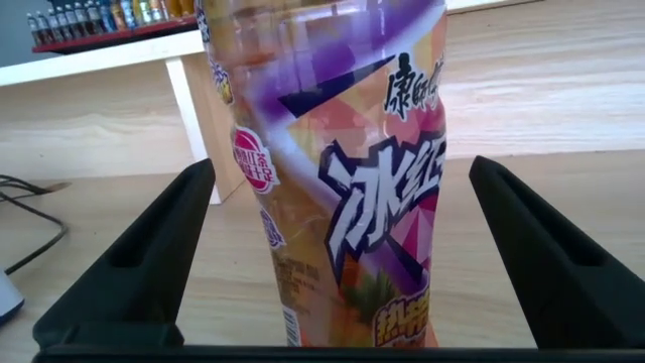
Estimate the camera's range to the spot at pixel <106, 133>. 46.6 cm.
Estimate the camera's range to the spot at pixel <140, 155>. 46.9 cm.
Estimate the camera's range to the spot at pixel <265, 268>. 23.1 cm.
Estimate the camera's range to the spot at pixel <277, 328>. 18.3 cm.
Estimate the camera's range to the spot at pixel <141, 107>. 42.7 cm.
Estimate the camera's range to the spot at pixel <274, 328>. 18.4 cm.
